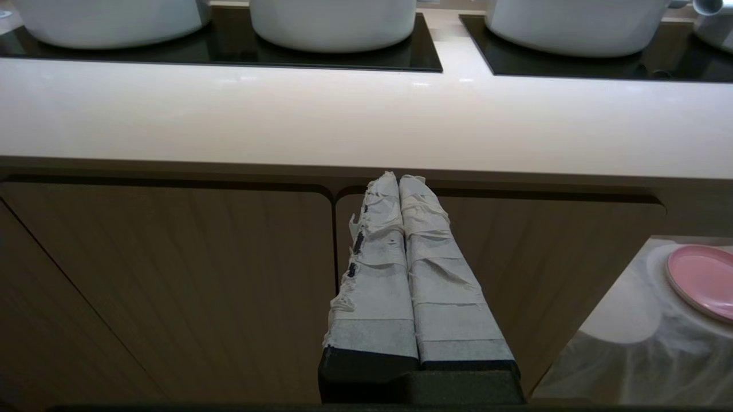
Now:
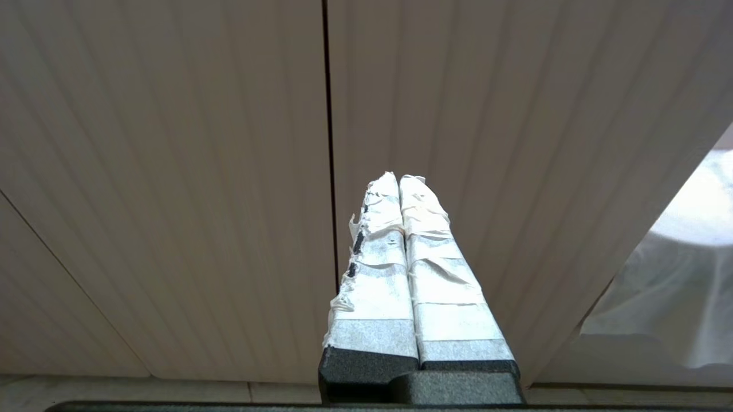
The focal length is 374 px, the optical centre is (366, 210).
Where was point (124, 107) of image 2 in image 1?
[197, 281]
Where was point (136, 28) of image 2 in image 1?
[212, 247]
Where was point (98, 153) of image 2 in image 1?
[174, 302]
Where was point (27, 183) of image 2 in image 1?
[120, 316]
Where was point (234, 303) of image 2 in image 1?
[261, 382]
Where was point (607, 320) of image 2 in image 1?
[552, 389]
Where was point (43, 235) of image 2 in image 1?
[123, 342]
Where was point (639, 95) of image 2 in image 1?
[545, 277]
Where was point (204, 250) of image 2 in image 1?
[242, 352]
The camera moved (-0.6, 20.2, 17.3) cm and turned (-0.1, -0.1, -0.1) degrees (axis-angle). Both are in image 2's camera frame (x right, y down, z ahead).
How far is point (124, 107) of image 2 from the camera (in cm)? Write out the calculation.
Match in image 1: (197, 281)
Lens distortion: small
Corrected for the turn = (197, 281) rotated by (0.1, 0.1, 0.1) degrees = (198, 280)
Disparity in y = 280 − 107 = 173 px
Pixels from centre = 280 − 210 = 70 px
Depth = (focal length × move down − pixels from centre × move ahead) ÷ disparity = (374 × 20.2 − 70 × 17.3) ÷ 173 = (7554.8 − 1211) ÷ 173 = 6343.8 ÷ 173 = 36.7 cm
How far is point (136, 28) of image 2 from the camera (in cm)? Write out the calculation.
Match in image 1: (212, 247)
Lens distortion: small
Corrected for the turn = (212, 247) rotated by (0.1, 0.1, 0.1) degrees = (213, 246)
Disparity in y = 246 − 28 = 218 px
Pixels from centre = 246 − 210 = 36 px
Depth = (focal length × move down − pixels from centre × move ahead) ÷ disparity = (374 × 20.2 − 36 × 17.3) ÷ 218 = (7554.8 − 622.8) ÷ 218 = 6932 ÷ 218 = 31.8 cm
